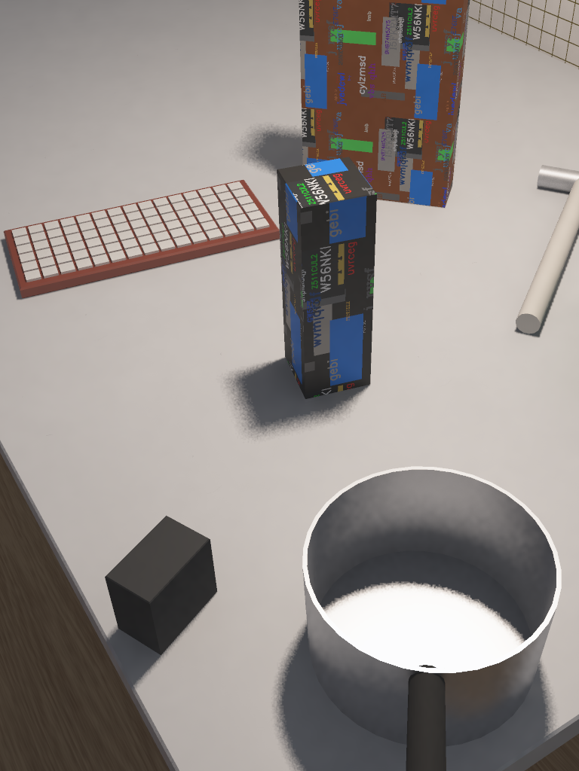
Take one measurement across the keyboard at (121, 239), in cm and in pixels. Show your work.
Physical size ≈ 29.9 cm
Edges: (12, 264), (263, 207)
Size in the image = √((263 − 12)² + (264 − 207)²) = 257 px
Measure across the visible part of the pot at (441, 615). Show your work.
Physical size ≈ 18.5 cm
Edges: (323, 507), (527, 694)
Size in the image = √((527 − 323)² + (694 − 507)²) = 277 px
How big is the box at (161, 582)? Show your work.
Physical size ≈ 9.6 cm
Edges: (120, 630), (203, 536)
Size in the image = √((203 − 120)² + (630 − 536)²) = 125 px
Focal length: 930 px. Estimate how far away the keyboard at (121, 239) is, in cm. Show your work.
Depth = focal length × physical size / size in the image = 930 × 29.9 / 257 = 108.2 cm
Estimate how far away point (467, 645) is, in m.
0.674
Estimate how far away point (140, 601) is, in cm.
64.5
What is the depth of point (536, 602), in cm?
66.2
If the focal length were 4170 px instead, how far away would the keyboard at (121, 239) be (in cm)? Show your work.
Depth = focal length × physical size / size in the image = 4170 × 29.9 / 257 = 485.1 cm
